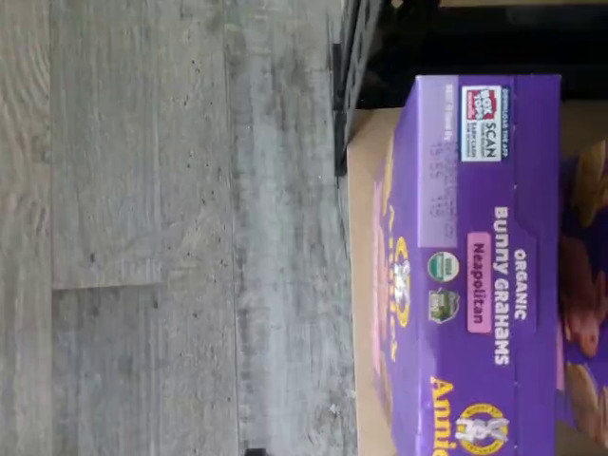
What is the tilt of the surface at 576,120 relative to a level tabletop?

7 degrees

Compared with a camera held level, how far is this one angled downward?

84 degrees

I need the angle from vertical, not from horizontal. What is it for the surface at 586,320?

1 degree

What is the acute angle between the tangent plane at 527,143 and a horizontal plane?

1 degree

